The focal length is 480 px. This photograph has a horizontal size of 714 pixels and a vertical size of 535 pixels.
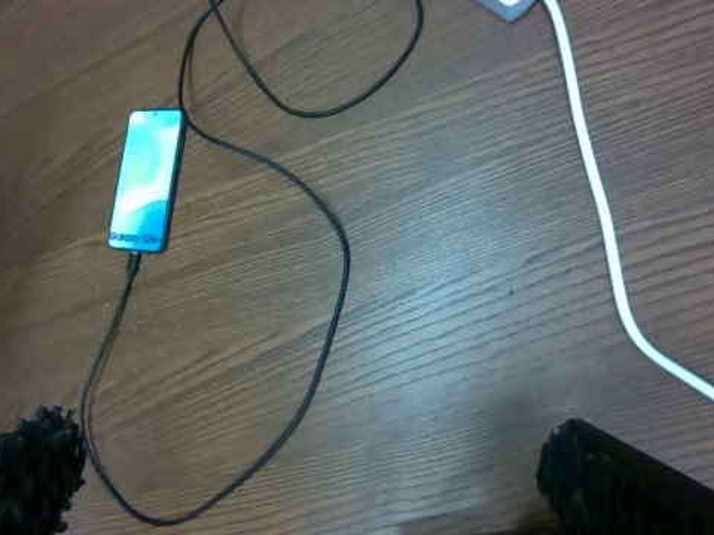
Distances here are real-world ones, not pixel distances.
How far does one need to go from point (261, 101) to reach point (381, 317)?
252 millimetres

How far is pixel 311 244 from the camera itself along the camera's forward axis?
0.454m

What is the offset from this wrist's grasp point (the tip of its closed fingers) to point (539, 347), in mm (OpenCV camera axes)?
(150, 28, 297)

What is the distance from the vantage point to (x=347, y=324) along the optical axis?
43.5cm

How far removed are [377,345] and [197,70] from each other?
355 millimetres

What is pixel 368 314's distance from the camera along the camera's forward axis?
1.415ft

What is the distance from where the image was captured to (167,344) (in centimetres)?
48.5

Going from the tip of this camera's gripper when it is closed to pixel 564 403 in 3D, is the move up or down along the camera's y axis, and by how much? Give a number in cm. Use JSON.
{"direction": "down", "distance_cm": 7.0}

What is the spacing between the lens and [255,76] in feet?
1.590

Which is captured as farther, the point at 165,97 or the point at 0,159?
the point at 0,159

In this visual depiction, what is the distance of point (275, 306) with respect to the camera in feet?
1.499

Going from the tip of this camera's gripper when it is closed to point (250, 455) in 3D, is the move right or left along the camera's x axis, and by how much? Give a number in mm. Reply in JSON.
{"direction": "left", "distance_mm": 93}

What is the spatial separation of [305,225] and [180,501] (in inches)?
11.71

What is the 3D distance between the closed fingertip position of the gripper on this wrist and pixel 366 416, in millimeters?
341

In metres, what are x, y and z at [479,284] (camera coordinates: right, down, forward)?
(0.101, 0.014, 0.409)

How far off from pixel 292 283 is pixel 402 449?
0.176 m

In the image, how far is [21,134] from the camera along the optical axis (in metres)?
0.580

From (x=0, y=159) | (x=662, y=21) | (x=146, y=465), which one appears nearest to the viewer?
(x=662, y=21)

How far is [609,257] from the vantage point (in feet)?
1.250

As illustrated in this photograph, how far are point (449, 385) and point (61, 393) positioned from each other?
1.385 ft

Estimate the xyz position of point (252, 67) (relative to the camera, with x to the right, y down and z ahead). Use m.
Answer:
(-0.110, -0.209, 0.495)

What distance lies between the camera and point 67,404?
51.0cm

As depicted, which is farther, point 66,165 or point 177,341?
point 66,165

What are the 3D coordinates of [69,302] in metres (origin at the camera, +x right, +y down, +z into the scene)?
(-0.328, 0.040, 0.526)

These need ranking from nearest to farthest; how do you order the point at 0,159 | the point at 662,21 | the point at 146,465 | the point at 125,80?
1. the point at 662,21
2. the point at 146,465
3. the point at 125,80
4. the point at 0,159

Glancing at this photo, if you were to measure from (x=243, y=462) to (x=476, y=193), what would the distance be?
1.066 ft

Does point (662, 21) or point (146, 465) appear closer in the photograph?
point (662, 21)
